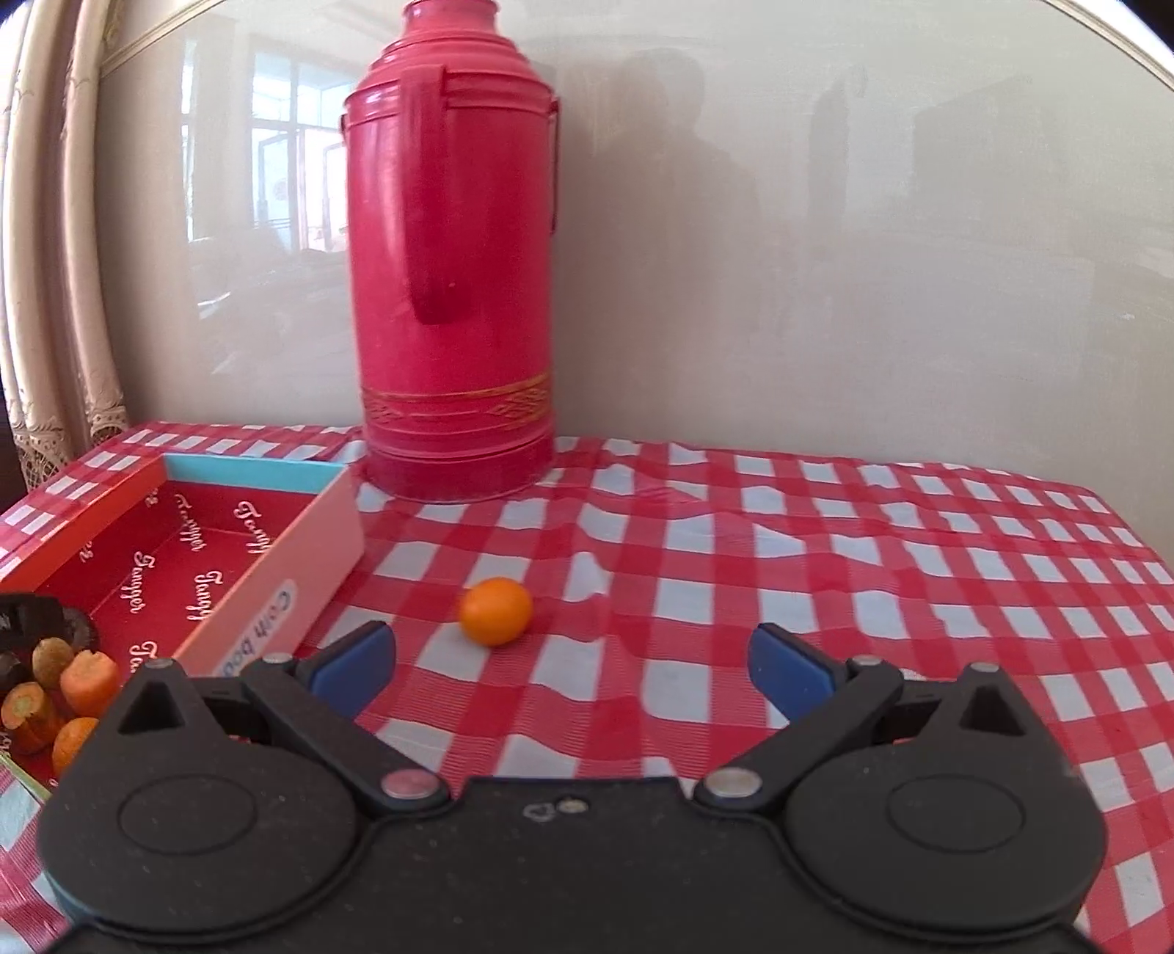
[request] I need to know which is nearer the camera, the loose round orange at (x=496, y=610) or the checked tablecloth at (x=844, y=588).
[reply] Pretty sure it's the loose round orange.
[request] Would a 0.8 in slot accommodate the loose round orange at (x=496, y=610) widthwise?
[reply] no
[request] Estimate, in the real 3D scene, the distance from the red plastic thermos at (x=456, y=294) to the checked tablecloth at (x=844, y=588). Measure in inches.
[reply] It's about 11.2 in.
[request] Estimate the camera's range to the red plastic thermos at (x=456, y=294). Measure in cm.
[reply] About 30.5 cm from the camera.
